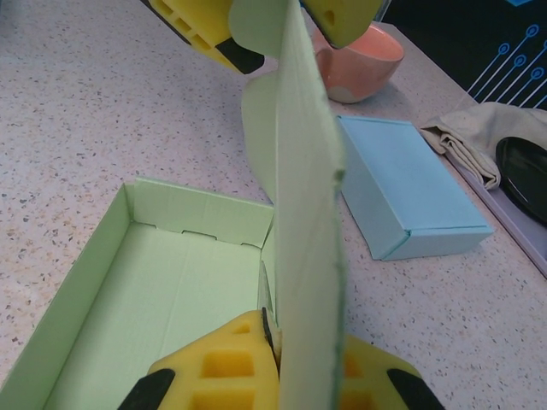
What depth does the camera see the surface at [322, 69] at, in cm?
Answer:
40.4 centimeters.
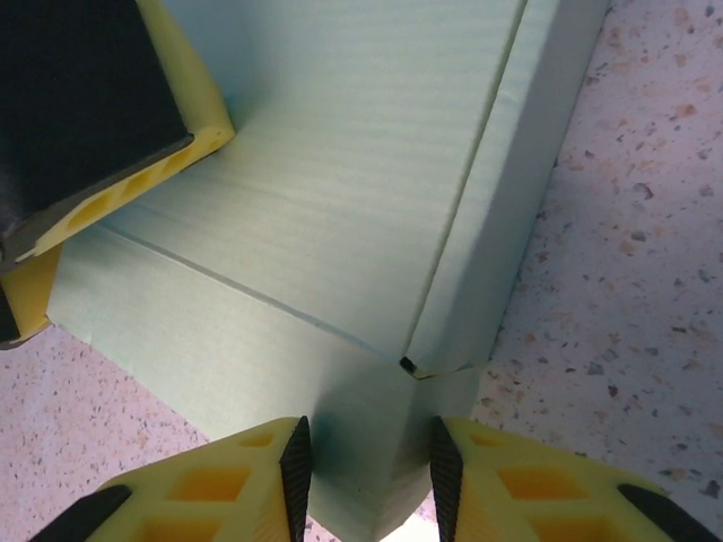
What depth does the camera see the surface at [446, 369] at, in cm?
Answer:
8.7 centimeters.
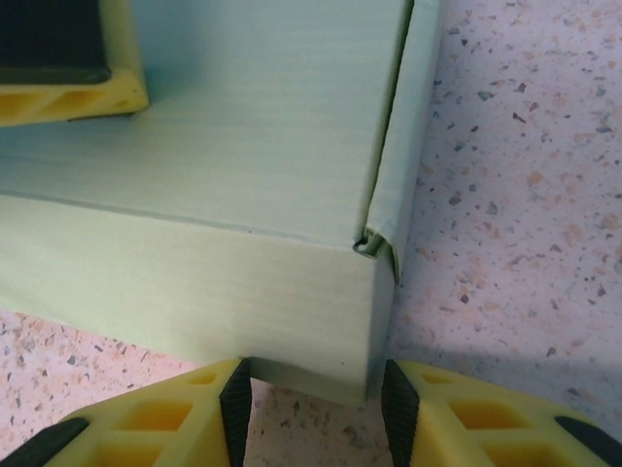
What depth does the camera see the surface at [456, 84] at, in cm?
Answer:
11.6 centimeters.
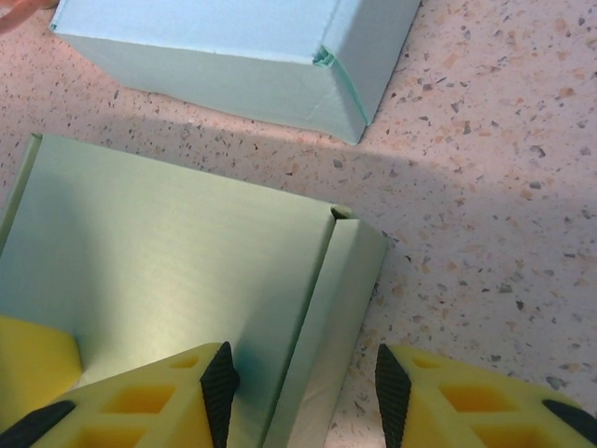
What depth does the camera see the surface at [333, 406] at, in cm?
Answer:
11.5 centimeters.
